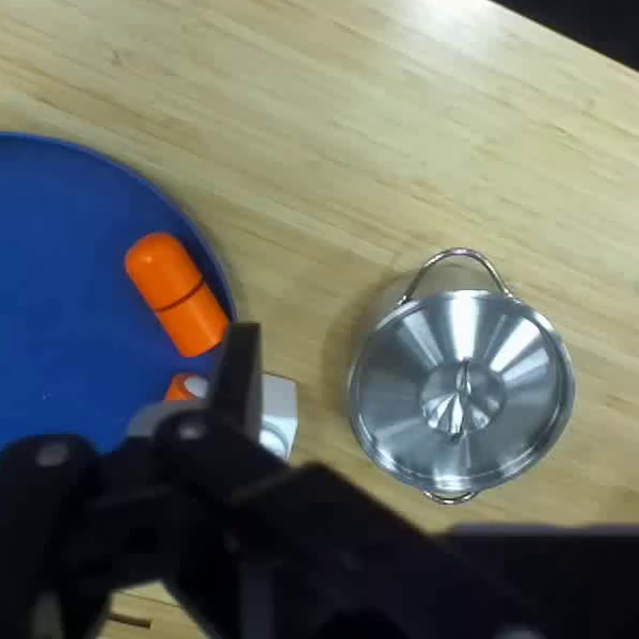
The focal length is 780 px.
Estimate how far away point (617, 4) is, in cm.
120.6
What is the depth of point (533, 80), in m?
0.421
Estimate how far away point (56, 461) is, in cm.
10.5
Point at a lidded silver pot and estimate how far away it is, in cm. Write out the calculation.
Position in the image: (462, 394)
Edge pixels: (378, 465), (534, 309)
Apparent span = sqrt((534 - 378)**2 + (465 - 309)**2) = 221 px
Actual span ~ 12.0 cm
Distance = focal length * actual span / apparent span = 780 * 12.0 / 221 = 42.4 cm
